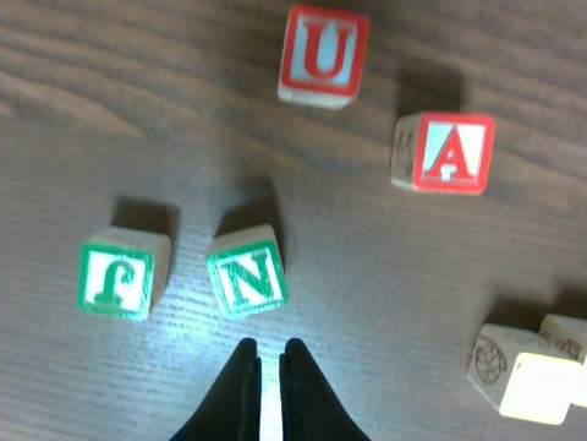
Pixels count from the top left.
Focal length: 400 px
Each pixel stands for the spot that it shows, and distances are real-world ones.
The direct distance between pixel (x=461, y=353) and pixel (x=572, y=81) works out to 14.0 centimetres.
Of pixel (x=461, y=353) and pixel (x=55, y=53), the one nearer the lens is pixel (x=55, y=53).
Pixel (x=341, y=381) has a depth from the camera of 20.6 centimetres.
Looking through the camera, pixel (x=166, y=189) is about 18.3 centimetres away.
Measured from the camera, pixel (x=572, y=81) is 19.1 centimetres away.
